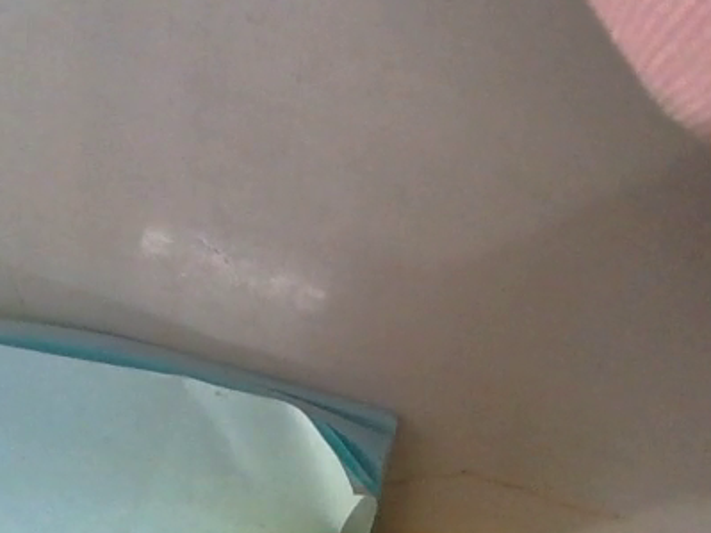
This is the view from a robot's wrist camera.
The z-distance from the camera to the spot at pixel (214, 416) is 8.6 cm.
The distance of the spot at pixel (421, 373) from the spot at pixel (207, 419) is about 2.7 cm.
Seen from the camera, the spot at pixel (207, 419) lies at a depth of 8.6 cm.
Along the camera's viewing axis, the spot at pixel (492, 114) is 7.2 cm out.
